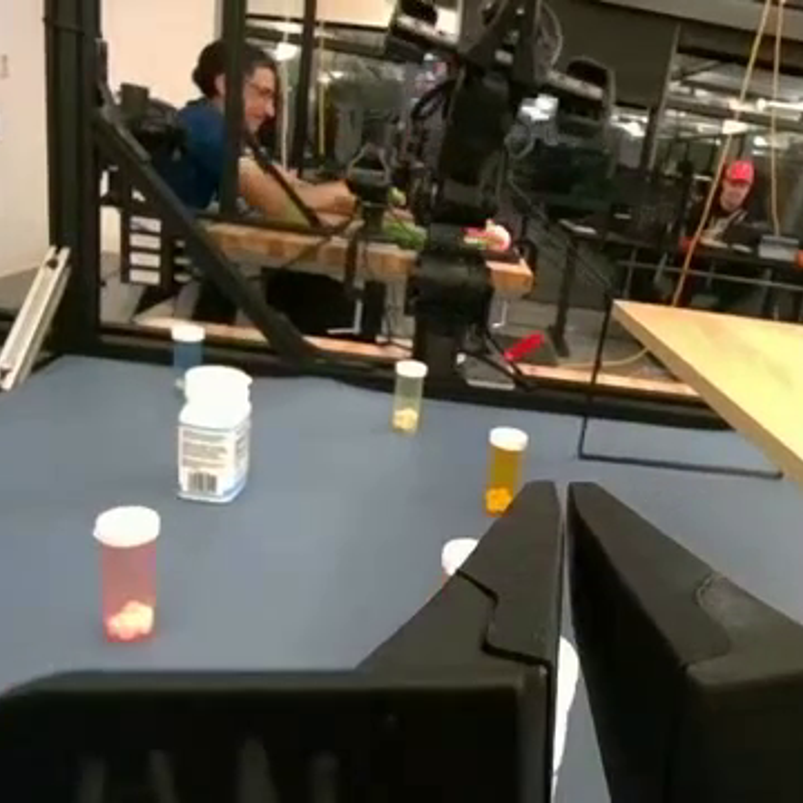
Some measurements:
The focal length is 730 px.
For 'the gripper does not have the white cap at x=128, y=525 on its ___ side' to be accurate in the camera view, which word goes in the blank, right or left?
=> Right
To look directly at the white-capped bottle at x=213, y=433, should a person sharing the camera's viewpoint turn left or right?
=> Left
